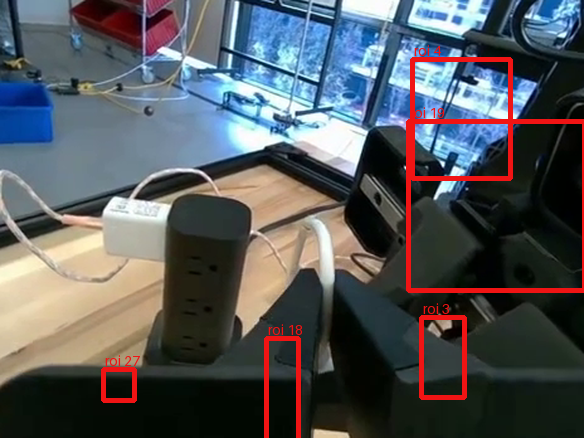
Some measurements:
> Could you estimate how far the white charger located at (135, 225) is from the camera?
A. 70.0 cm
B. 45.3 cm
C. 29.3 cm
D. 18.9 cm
C
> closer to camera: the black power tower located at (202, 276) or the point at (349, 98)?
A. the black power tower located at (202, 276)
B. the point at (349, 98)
A
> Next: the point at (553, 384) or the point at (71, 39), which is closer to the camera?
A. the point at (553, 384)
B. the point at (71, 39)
A
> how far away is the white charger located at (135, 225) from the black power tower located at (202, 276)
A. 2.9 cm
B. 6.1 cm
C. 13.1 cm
B
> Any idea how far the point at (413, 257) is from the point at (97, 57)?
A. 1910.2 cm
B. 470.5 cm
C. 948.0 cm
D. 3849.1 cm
B
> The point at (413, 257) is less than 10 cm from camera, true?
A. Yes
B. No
B
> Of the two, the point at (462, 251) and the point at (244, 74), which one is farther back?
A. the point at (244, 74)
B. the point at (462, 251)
A
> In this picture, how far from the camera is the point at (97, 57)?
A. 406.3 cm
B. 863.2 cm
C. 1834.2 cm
A
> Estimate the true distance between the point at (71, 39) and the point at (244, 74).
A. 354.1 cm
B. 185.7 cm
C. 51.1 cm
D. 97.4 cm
B
